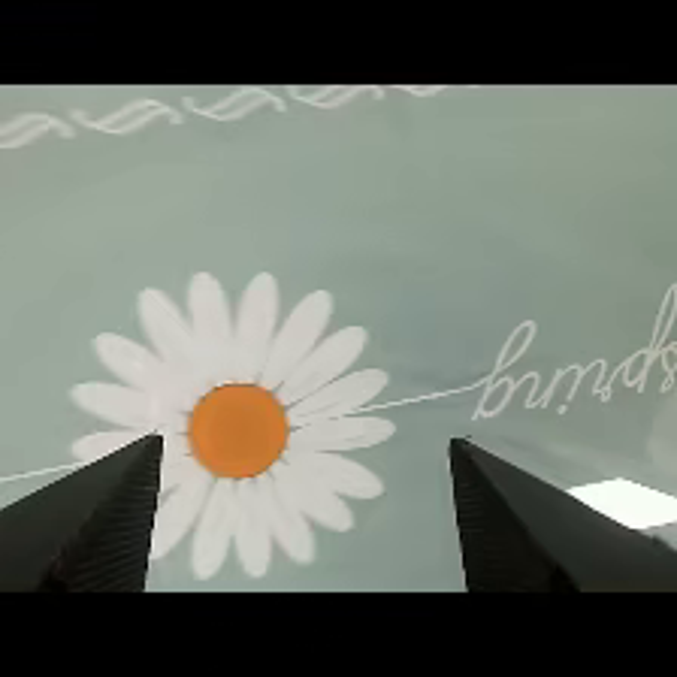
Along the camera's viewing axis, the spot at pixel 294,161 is 9.9 inches out.
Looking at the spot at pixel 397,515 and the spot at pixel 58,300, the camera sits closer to the spot at pixel 58,300.
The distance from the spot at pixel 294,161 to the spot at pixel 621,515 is 8.2 inches.
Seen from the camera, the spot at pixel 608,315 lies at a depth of 11.6 inches.
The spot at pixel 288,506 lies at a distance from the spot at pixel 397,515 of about 1.8 inches.
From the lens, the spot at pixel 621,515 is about 12.5 inches away.
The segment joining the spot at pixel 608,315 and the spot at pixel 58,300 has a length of 8.3 inches.
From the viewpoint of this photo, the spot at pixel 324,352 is 10.7 inches away.
